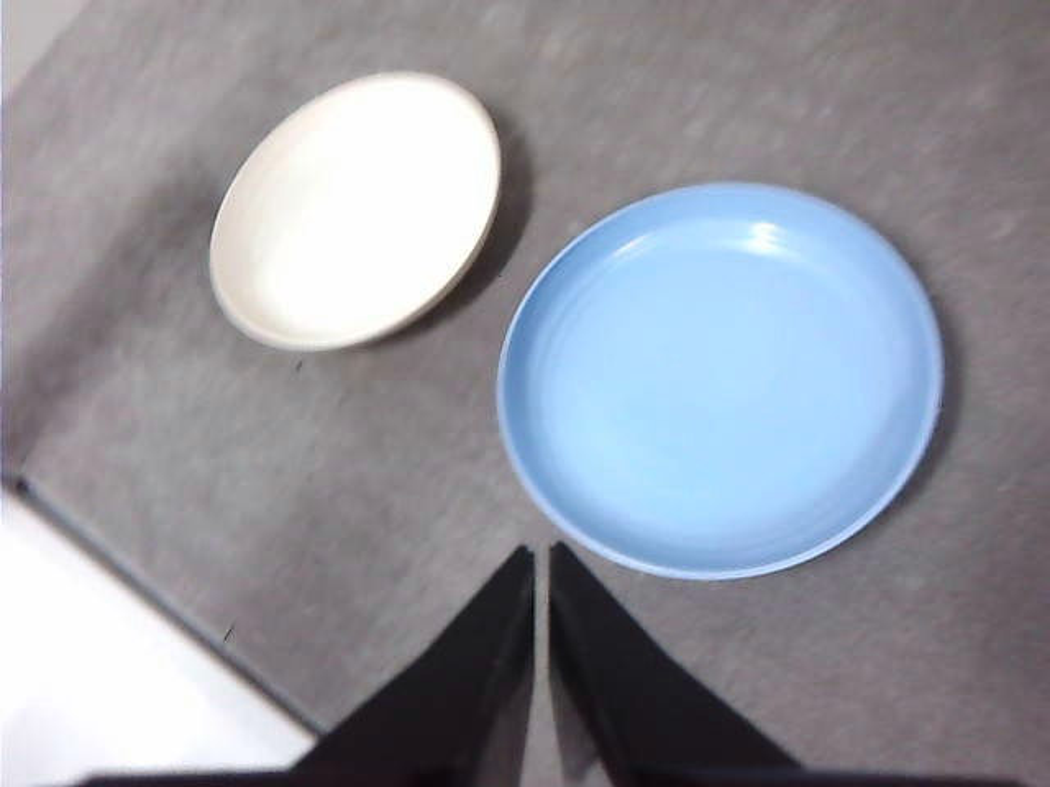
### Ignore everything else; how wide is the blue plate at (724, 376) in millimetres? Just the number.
200

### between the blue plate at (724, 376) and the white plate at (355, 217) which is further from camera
white plate

